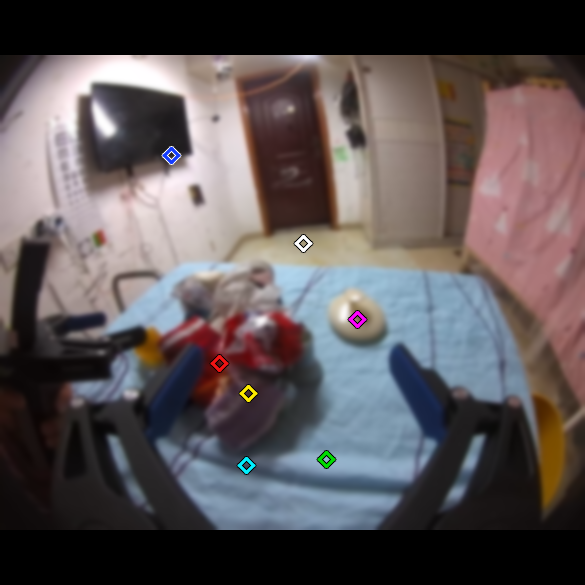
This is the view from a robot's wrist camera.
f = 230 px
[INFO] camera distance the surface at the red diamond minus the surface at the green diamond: 0.057 m
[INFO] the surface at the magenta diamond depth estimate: 0.226 m
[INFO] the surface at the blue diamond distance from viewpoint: 1.179 m
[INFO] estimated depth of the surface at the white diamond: 2.387 m
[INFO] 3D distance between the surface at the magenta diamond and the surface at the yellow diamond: 0.136 m
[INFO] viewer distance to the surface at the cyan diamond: 0.119 m
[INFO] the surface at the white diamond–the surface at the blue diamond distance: 1.589 m
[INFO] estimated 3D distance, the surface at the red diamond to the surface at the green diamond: 0.117 m
